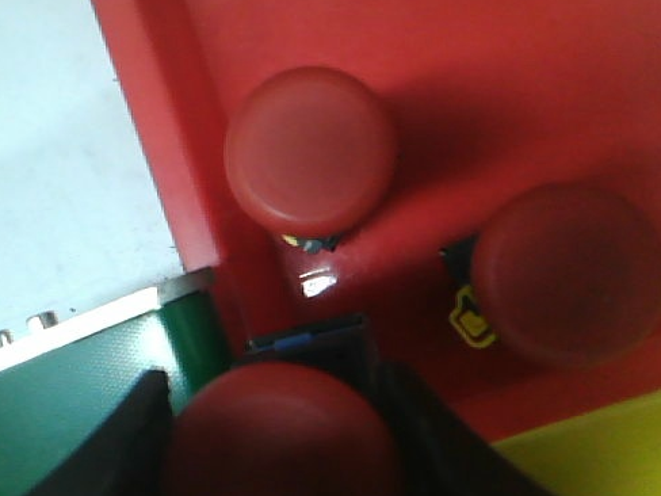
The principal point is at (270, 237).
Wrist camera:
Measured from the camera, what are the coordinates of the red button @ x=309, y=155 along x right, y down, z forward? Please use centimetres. (0.8, -1.8, 14.5)
